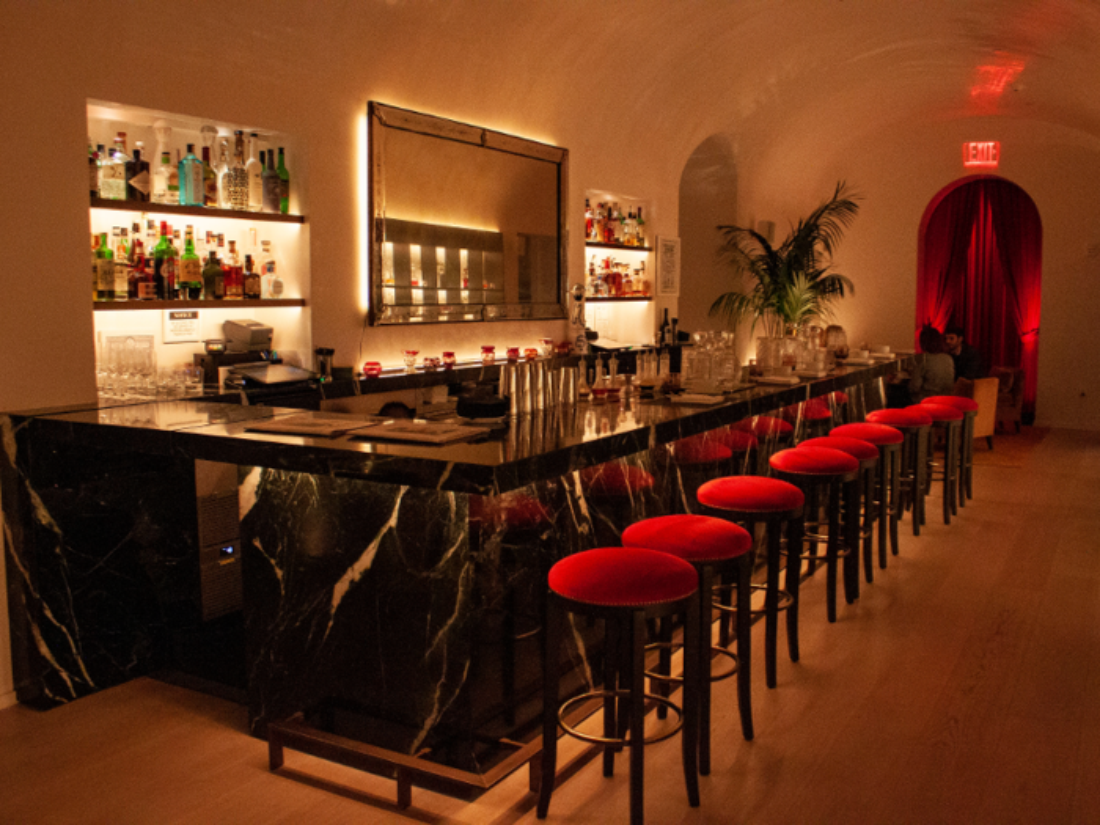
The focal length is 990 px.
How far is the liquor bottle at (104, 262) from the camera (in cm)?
400.4
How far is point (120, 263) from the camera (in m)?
4.102
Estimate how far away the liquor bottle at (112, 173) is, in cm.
403.9
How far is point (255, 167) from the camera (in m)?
4.758
